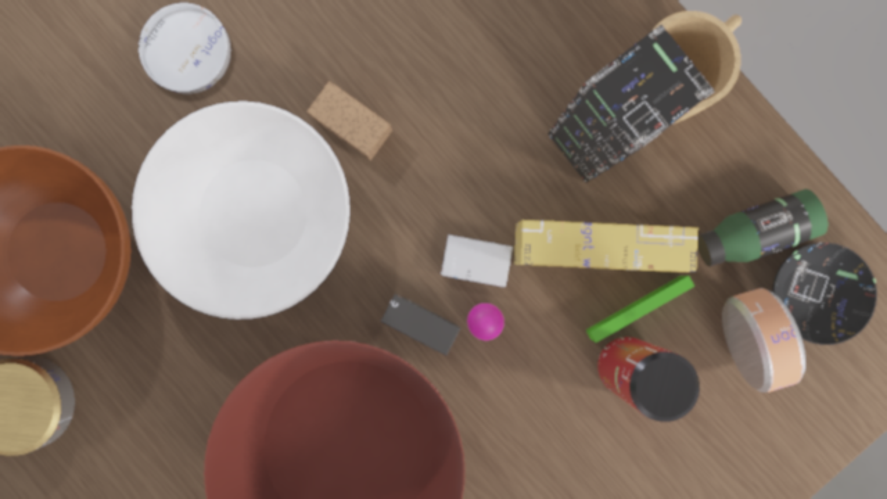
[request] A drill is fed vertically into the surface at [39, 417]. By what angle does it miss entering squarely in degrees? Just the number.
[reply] 0
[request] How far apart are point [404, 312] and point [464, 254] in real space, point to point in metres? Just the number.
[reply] 0.076
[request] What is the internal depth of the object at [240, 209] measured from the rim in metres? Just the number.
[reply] 0.043
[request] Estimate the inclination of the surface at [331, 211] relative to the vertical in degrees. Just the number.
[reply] 45
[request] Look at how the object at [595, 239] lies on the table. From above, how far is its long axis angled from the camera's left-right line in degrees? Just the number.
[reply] 3
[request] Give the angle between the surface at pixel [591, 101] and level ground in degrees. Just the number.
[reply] 89
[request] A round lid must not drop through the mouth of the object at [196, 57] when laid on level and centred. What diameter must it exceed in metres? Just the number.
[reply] 0.078
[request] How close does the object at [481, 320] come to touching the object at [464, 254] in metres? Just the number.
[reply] 0.018
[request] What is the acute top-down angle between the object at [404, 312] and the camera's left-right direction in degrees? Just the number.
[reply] 27
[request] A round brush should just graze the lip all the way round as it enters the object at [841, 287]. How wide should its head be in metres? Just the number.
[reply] 0.088
